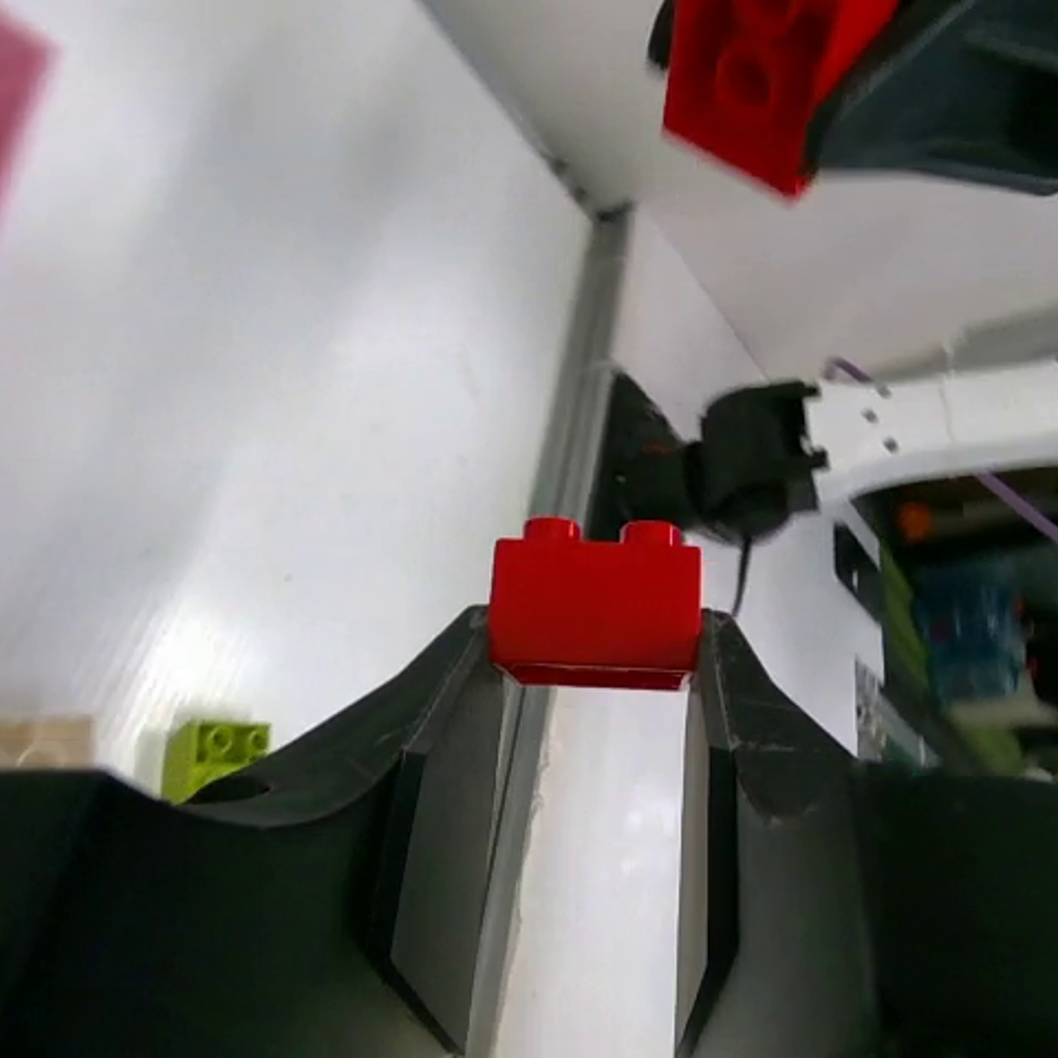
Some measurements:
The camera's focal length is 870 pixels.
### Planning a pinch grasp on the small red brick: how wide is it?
22 mm

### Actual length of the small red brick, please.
31 mm

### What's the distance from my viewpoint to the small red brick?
129 mm

